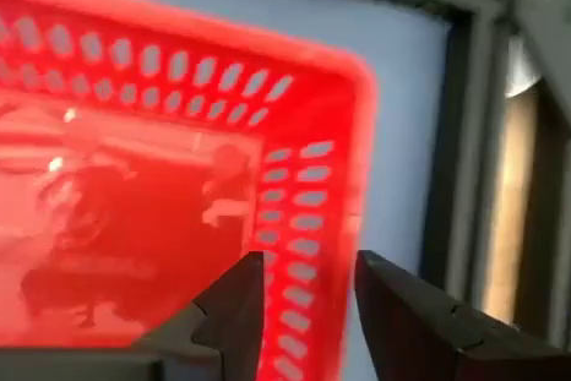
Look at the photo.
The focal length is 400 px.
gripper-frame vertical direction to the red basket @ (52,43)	up
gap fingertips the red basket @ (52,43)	89 millimetres
